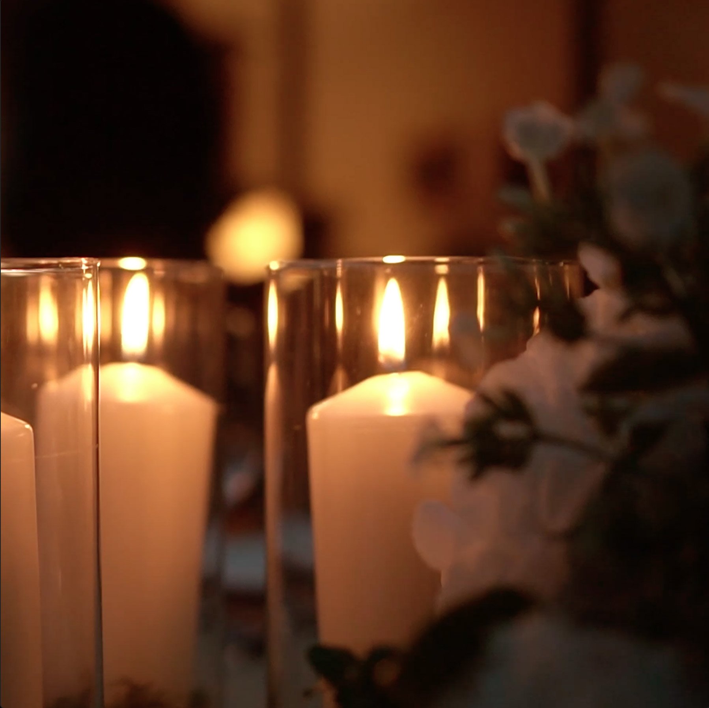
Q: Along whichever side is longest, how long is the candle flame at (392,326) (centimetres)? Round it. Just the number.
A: 3
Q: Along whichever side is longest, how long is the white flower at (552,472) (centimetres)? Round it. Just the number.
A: 11
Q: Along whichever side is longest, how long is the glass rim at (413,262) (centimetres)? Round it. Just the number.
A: 11
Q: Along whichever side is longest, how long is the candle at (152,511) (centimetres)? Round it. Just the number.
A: 18
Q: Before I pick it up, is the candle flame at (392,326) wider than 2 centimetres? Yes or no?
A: no
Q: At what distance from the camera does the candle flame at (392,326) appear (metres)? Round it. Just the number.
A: 0.61
